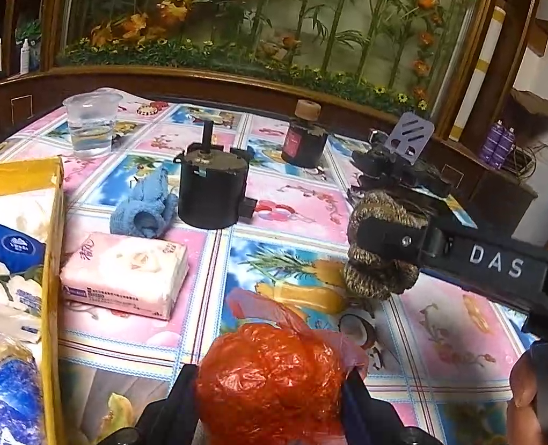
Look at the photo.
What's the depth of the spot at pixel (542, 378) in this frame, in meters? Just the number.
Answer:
0.097
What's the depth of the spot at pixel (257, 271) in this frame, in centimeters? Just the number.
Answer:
25.8
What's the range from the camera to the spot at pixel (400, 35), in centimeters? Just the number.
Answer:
124.6
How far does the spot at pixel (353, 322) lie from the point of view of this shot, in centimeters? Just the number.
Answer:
23.5
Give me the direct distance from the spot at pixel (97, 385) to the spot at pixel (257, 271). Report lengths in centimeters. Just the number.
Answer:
14.9
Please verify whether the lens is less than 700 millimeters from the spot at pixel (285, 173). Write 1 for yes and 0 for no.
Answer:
1
